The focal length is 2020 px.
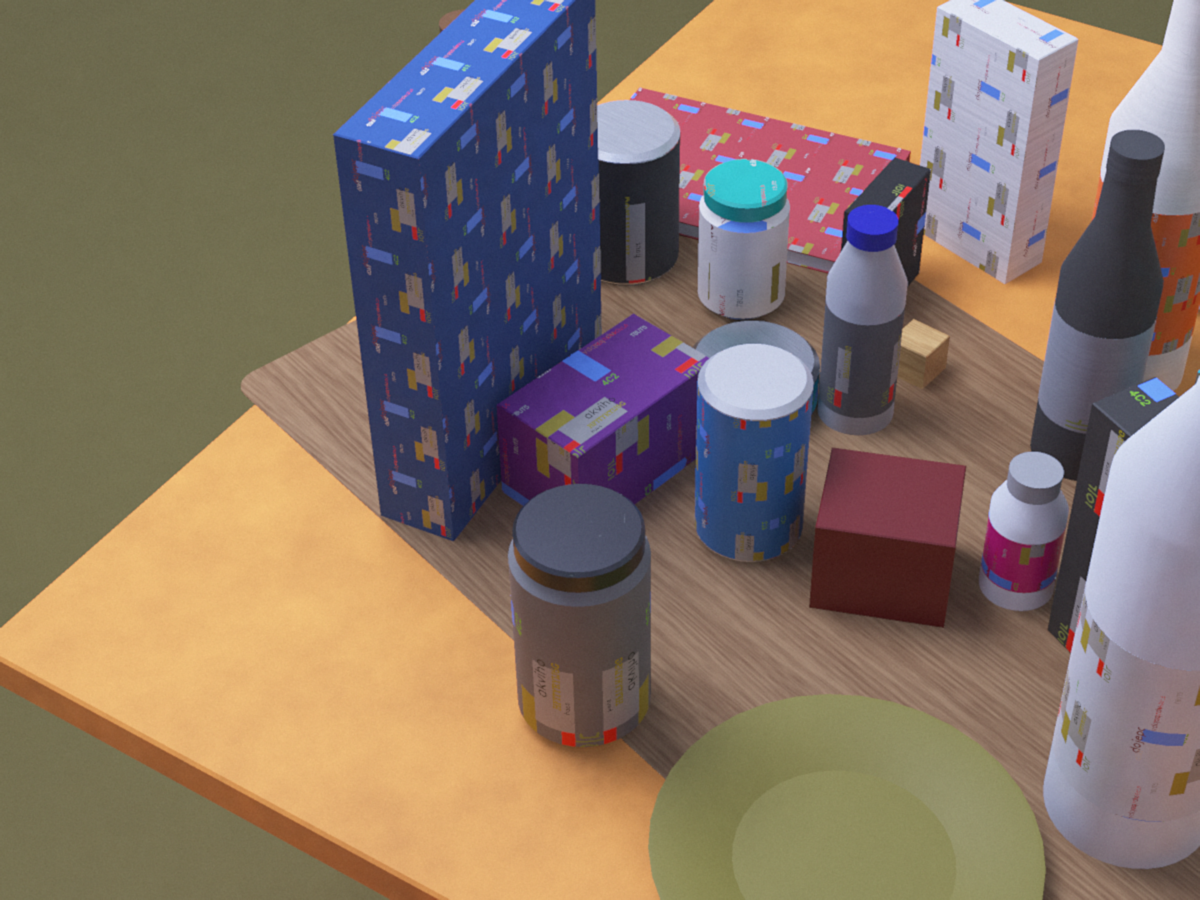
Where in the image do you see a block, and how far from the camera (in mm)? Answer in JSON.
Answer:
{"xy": [922, 354], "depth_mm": 1309}

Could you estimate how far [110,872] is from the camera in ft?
5.928

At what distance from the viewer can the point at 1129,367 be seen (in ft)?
3.938

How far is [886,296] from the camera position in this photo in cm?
122.3

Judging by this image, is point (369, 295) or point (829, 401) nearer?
point (369, 295)

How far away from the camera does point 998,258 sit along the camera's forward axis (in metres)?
1.400

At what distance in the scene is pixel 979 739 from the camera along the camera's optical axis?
1110 mm

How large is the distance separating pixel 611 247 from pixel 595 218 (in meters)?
0.109

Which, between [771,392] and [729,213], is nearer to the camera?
[771,392]

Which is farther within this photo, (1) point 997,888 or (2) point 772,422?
(2) point 772,422

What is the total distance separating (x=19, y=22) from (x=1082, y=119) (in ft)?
6.041

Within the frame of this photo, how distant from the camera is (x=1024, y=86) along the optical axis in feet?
4.284

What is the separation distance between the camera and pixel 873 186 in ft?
4.406

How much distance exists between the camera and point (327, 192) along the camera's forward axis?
101.47 inches

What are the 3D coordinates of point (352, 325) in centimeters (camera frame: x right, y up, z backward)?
(-17.0, 8.6, -138.6)

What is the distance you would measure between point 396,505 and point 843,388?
0.290 meters

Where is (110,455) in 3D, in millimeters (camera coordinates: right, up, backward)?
(-538, -6, -2216)

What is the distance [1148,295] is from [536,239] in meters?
0.360

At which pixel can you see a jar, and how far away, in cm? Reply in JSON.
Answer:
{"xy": [581, 614], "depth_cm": 103.1}
